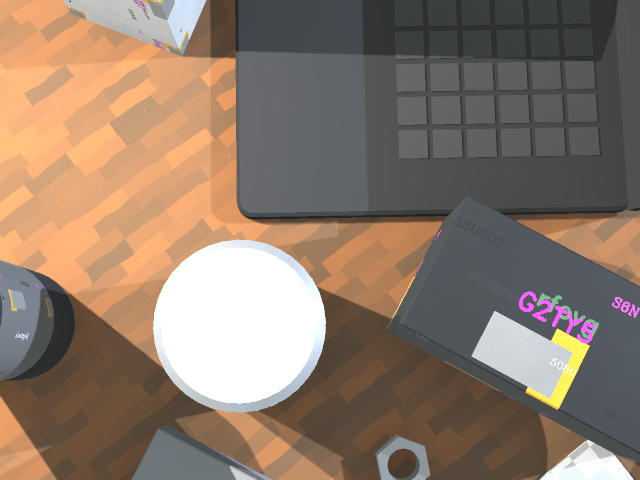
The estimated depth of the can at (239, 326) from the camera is 372 millimetres.
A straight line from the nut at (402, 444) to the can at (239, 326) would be 137 millimetres long.
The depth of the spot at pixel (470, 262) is 410 millimetres.
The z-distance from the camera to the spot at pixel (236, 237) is 488 millimetres.
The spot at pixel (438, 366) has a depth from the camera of 480 millimetres.
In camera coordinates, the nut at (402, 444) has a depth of 460 millimetres.
